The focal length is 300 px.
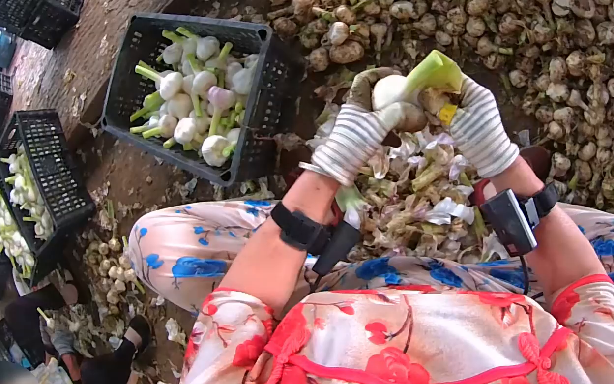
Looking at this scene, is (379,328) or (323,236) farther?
(323,236)

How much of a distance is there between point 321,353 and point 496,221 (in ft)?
0.658

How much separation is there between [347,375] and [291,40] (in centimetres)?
72.0

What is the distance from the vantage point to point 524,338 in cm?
17.1

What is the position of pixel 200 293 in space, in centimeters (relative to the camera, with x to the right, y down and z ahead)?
(-14.4, 13.6, 36.8)

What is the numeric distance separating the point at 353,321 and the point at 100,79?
1029mm

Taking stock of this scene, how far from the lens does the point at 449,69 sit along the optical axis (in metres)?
0.250

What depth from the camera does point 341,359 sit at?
19.0cm

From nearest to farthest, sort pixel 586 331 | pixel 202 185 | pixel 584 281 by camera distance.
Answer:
pixel 586 331, pixel 584 281, pixel 202 185

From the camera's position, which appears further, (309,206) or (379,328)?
(309,206)

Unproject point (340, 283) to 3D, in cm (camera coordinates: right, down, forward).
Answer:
(4.0, 12.0, 38.1)

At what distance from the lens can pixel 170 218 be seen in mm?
385

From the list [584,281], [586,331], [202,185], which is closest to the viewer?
[586,331]

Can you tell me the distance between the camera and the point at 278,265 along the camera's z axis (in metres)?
0.319

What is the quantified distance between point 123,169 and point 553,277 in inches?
42.18

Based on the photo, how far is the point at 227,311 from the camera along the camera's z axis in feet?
0.938

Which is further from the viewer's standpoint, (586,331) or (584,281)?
(584,281)

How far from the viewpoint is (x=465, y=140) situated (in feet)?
0.888

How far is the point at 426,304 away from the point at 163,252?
0.306 m

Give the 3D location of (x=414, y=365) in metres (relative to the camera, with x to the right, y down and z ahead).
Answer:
(0.073, 0.133, 0.190)

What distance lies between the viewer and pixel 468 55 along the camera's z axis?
1.870ft

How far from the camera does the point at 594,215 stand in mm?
309

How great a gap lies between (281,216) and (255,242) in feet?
0.133
